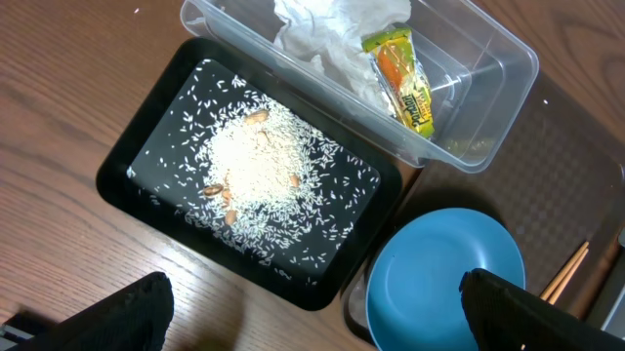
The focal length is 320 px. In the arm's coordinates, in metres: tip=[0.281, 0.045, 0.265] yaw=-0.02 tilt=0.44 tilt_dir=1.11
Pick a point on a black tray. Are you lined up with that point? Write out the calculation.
Black tray: at (133, 198)
Where the gripper would land: (266, 192)
Gap right in the image ≈ -0.142 m
Gap up in the image ≈ -0.007 m
Image right, in the arm's axes = (cos(yaw), sin(yaw)) = (cos(-0.02), sin(-0.02)) = (1.000, -0.020)
Image up, in the arm's axes = (-sin(yaw), cos(yaw)) = (0.020, 1.000)
Move = gap right · image right + gap up · image up = -0.142 · (1.000, -0.020) + (-0.007) · (0.020, 1.000) = (-0.142, -0.004) m
New position = tip + move = (0.281, 0.045) + (-0.142, -0.004) = (0.139, 0.041) m
Length of the move = √((-0.142)² + (-0.004)²) = 0.142 m
Lined up (within 0.02 m)? 0.142 ≥ 0.02, so no
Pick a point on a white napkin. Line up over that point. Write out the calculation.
White napkin: at (324, 30)
Where the gripper would land: (266, 192)
Gap right in the image ≈ 0.059 m
Gap up in the image ≈ 0.174 m
Image right, in the arm's axes = (cos(yaw), sin(yaw)) = (cos(-0.02), sin(-0.02)) = (1.000, -0.020)
Image up, in the arm's axes = (-sin(yaw), cos(yaw)) = (0.020, 1.000)
Move = gap right · image right + gap up · image up = 0.059 · (1.000, -0.020) + 0.174 · (0.020, 1.000) = (0.062, 0.173) m
New position = tip + move = (0.281, 0.045) + (0.062, 0.173) = (0.343, 0.218) m
Length of the move = √(0.062² + 0.173²) = 0.184 m
Lined up before the move (within 0.02 m)? 0.184 ≥ 0.02, so no
